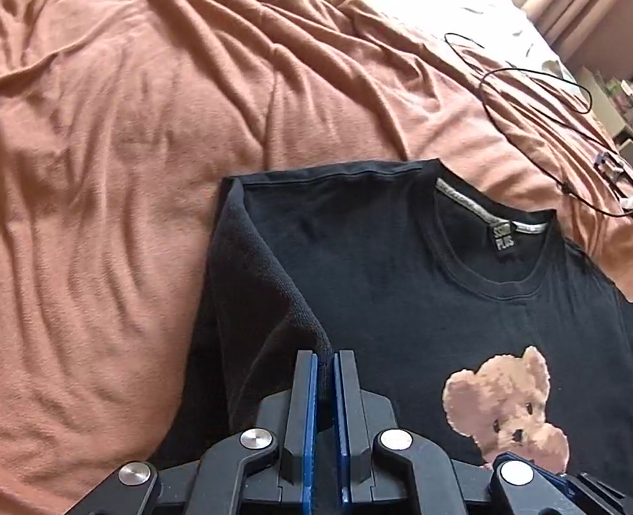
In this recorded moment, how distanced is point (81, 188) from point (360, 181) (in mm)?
229

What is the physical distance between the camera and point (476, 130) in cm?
43.7

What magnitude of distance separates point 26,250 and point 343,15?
0.478m

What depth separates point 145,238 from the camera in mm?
266

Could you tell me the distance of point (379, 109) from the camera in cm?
37.0

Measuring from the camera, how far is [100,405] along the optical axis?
204mm

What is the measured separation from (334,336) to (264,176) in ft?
0.451

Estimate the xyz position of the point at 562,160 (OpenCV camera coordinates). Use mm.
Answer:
(360, -144, 482)

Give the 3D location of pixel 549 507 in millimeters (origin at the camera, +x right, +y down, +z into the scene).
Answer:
(41, 44, 50)

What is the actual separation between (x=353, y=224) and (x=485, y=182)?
0.178 m

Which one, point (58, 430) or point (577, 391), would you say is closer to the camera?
point (58, 430)

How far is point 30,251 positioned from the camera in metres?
0.228

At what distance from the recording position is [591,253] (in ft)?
1.491

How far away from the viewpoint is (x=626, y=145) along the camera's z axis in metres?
1.093

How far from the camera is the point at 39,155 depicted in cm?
24.5

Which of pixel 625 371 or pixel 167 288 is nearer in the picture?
pixel 167 288

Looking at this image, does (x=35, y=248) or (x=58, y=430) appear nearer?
(x=58, y=430)

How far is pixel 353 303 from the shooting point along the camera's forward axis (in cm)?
29.1

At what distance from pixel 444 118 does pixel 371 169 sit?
0.497 feet

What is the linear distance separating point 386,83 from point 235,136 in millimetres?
209

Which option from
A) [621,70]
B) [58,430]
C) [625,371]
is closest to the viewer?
[58,430]

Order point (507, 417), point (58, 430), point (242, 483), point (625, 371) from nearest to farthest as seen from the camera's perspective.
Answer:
point (242, 483), point (58, 430), point (507, 417), point (625, 371)

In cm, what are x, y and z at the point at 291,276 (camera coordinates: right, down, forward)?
(-1.8, 1.4, 28.5)
